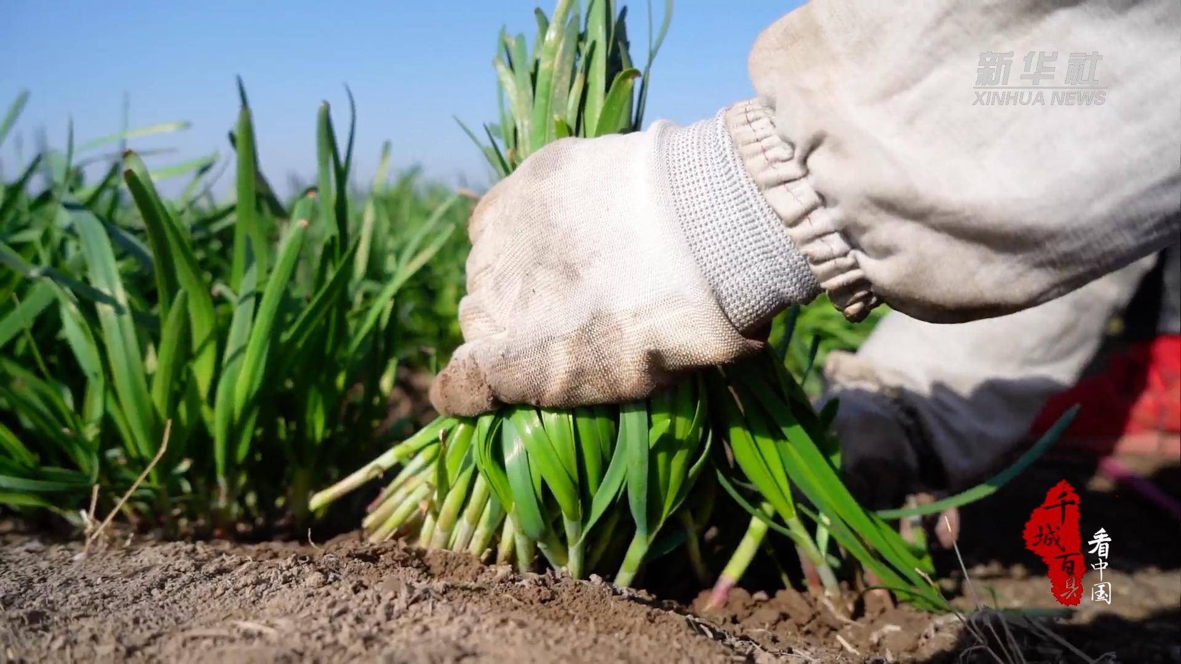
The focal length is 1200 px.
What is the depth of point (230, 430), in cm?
52.6
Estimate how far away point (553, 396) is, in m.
0.46
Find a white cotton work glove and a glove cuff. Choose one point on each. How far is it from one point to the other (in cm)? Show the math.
White cotton work glove: pixel (616, 270), depth ≈ 45.3 cm
Glove cuff: pixel (730, 225), depth ≈ 44.6 cm
Difference in the image plane ≈ 4.5 cm
Depth difference = 45.3 - 44.6 = 0.7 cm
Distance = √(difference in the image plane² + depth difference²) = √(4.5² + 0.7²) = 4.6 cm
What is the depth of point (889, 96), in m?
0.41
